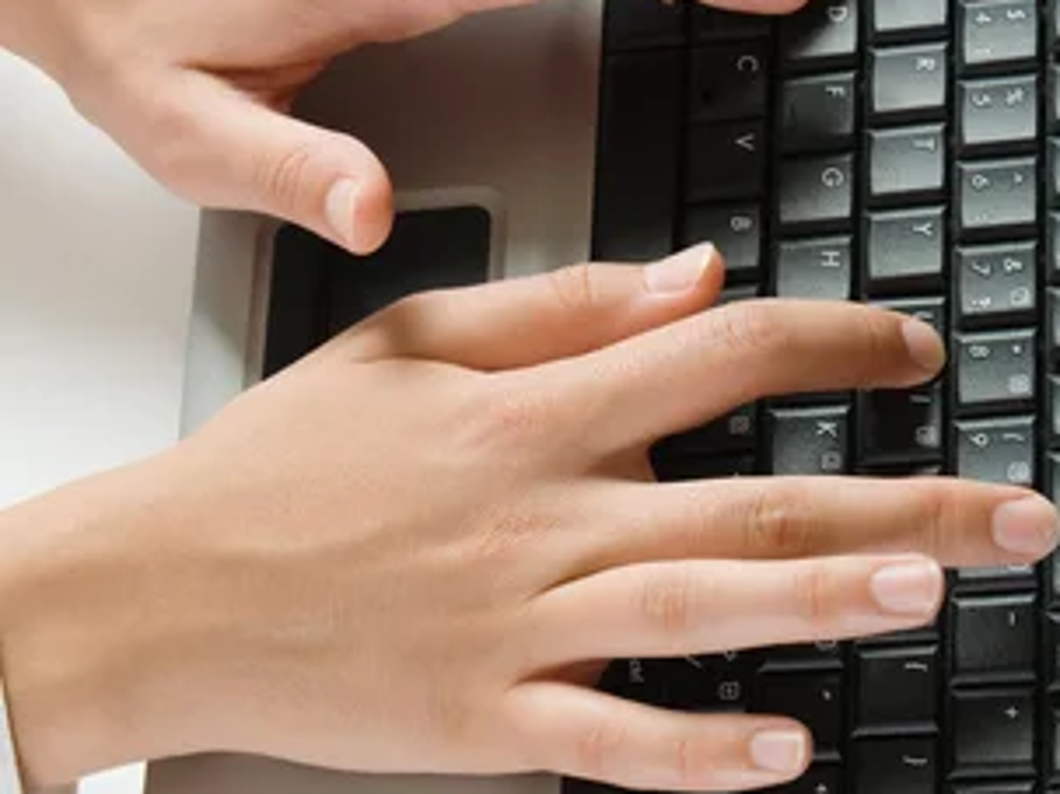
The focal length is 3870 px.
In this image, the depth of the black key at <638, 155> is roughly 34.4 in.
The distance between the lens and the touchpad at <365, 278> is 35.2 in.
